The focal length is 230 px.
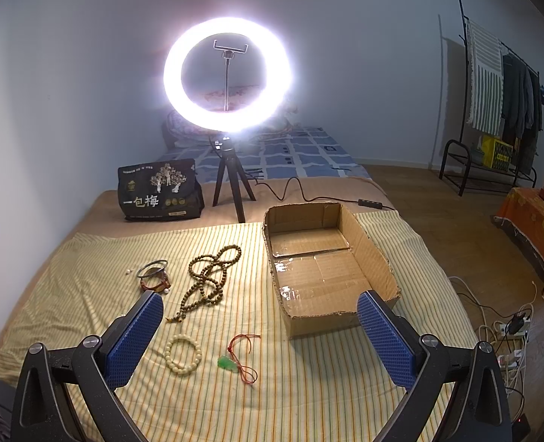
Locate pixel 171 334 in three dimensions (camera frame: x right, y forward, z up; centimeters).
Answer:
(-14.8, 29.0, -16.8)

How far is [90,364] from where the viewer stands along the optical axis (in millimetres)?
45

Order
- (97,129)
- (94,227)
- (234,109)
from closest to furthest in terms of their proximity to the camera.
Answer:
(234,109) → (94,227) → (97,129)

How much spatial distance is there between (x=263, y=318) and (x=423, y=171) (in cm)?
208.6

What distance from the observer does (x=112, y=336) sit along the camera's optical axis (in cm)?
6.2

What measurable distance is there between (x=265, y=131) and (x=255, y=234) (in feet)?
2.975

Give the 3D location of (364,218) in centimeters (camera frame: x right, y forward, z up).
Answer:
(22.3, 52.4, 0.6)

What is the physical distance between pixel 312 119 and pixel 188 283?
161.0 centimetres

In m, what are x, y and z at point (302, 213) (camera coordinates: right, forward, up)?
(0.062, 0.476, 0.016)

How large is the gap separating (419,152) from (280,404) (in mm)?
2181

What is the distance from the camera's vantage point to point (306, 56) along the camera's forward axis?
1.365 metres

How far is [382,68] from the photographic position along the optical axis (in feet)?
4.480

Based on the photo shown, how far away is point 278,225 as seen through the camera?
0.480m

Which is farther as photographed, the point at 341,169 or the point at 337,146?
the point at 337,146

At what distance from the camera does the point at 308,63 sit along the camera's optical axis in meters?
1.396

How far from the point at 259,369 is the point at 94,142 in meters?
0.875

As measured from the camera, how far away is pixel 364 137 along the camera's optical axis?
1.700m

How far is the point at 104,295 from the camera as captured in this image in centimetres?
33.8

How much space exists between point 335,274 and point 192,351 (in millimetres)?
262

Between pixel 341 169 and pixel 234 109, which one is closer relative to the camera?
pixel 234 109

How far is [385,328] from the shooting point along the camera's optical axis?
0.251ft

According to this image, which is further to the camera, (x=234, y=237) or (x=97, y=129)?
(x=97, y=129)

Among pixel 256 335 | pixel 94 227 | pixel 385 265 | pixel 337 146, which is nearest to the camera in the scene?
pixel 256 335
